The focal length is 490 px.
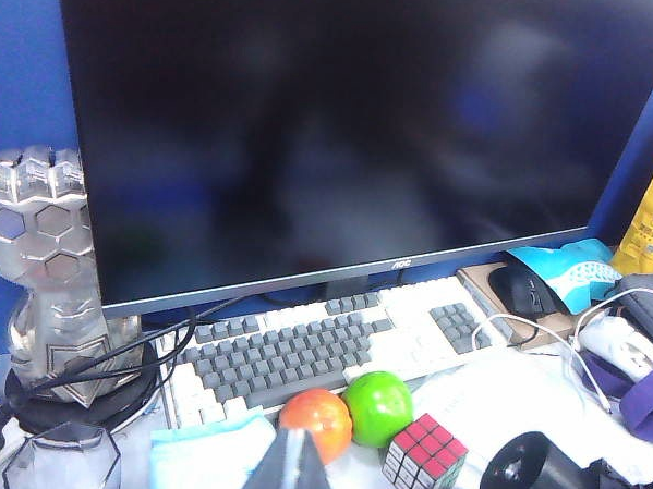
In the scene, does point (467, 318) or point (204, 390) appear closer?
point (204, 390)

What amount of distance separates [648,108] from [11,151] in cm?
86.8

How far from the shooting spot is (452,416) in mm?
599

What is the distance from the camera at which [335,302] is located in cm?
67.0

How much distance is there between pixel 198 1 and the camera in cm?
32.0

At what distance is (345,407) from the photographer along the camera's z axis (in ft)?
1.70

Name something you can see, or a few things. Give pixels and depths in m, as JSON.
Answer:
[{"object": "keyboard", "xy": [313, 349], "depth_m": 0.606}]

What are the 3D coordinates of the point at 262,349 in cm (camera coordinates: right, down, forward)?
(-7.6, 12.4, 59.3)

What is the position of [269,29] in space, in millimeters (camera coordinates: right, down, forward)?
(-40, -150, 347)

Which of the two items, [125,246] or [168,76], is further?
[125,246]

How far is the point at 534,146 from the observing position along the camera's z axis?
1.769 ft

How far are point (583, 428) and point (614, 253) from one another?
0.44 metres

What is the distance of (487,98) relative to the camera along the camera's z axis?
470 mm

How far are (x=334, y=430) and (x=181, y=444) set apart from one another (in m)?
0.15

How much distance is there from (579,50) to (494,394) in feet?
1.36

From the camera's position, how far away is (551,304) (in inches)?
29.19

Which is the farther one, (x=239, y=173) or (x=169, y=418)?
(x=169, y=418)

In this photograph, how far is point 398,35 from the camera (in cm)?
39.1
